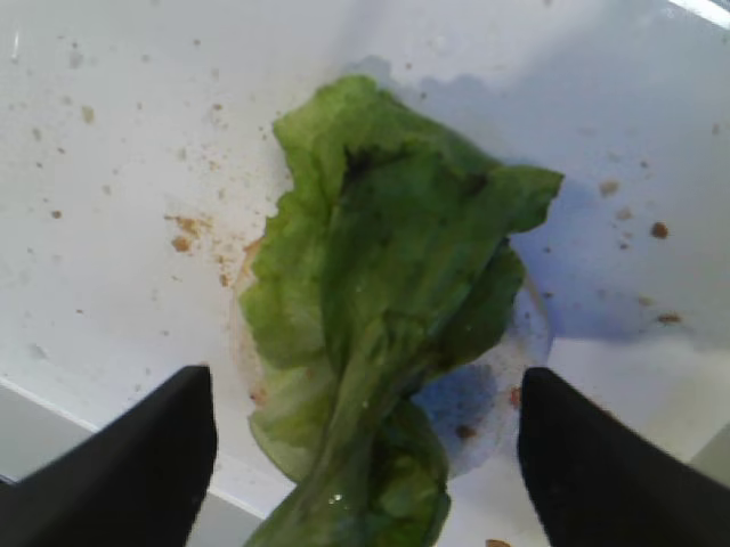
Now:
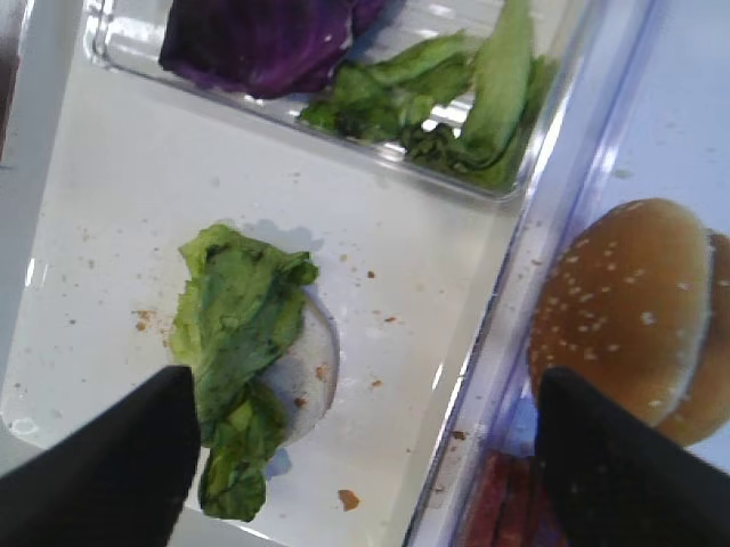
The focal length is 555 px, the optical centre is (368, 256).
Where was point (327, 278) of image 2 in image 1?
[564, 222]
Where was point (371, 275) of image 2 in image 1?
[659, 231]
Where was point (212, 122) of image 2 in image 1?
out of view
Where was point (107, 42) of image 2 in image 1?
out of view
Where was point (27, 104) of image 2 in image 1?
out of view
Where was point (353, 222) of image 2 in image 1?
[658, 117]
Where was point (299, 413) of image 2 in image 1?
[462, 448]
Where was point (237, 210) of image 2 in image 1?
[401, 49]
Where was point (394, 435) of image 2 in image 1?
hidden
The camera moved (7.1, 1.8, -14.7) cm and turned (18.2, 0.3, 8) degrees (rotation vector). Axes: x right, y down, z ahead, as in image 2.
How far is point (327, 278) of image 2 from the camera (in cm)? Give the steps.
Same point in image 1: (564, 222)
Lens distortion: small
Without the rotation = (564, 222) rotated by (-18.2, -0.3, -8) degrees = (571, 373)
Disparity in x = 571 - 327 = 244 px
Pixels from centre = 571 - 368 = 203 px
Depth = (focal length · move right - pixels from centre · move ahead) / disparity = (555 · 7.1 - 203 · (-14.7)) / 244 = (3940.5 - (-2984.1)) / 244 = 6924.6 / 244 = 28.4 cm
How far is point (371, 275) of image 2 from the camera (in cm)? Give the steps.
Same point in image 1: (659, 231)
Lens distortion: small
Without the rotation = (659, 231) rotated by (-18.2, -0.3, -8) degrees = (669, 368)
Disparity in x = 669 - 371 = 298 px
Pixels from centre = 669 - 368 = 301 px
Depth = (focal length · move right - pixels from centre · move ahead) / disparity = (555 · 7.1 - 301 · (-14.7)) / 298 = (3940.5 - (-4424.7)) / 298 = 8365.2 / 298 = 28.1 cm
